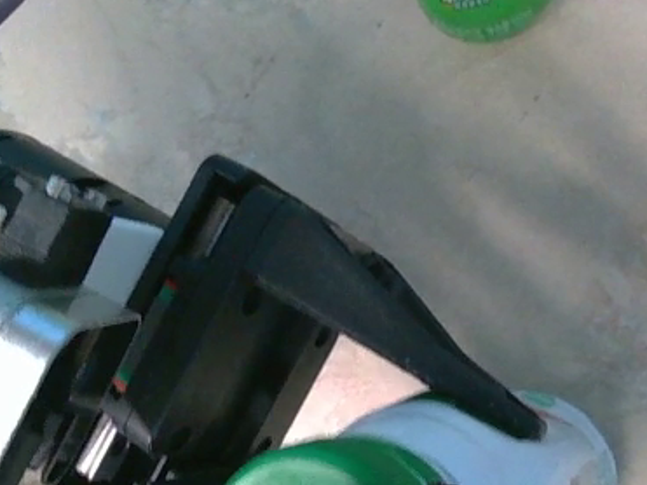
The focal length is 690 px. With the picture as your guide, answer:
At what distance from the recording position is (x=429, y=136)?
0.335m

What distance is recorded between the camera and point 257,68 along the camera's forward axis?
1.282 ft

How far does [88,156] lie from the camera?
16.94 inches

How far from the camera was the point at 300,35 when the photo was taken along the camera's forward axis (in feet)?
1.259

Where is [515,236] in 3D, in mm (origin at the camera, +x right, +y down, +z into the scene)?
(86, -3, 303)

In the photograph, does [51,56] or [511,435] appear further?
[51,56]

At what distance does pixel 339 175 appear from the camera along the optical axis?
351 millimetres

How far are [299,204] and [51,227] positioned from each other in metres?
0.062

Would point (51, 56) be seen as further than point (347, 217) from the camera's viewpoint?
Yes

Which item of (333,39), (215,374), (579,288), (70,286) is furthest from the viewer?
(333,39)

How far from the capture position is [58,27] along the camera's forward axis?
1.545ft

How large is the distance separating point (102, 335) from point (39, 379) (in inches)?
0.73

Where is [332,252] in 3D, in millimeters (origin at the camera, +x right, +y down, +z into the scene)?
(2, 2, 160)

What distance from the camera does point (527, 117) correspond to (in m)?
0.315

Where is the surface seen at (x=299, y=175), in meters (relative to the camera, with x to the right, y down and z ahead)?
(-0.012, -0.034, 0.362)

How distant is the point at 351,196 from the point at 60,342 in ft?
0.805

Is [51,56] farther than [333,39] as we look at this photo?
Yes

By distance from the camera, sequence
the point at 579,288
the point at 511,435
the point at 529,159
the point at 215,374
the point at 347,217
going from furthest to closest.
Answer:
the point at 347,217, the point at 529,159, the point at 579,288, the point at 215,374, the point at 511,435

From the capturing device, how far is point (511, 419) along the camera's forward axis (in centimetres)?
15.2

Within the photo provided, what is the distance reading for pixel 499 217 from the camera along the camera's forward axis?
12.16 inches

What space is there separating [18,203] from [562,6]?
0.279 metres

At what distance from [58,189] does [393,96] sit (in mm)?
251

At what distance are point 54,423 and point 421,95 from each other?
0.262m
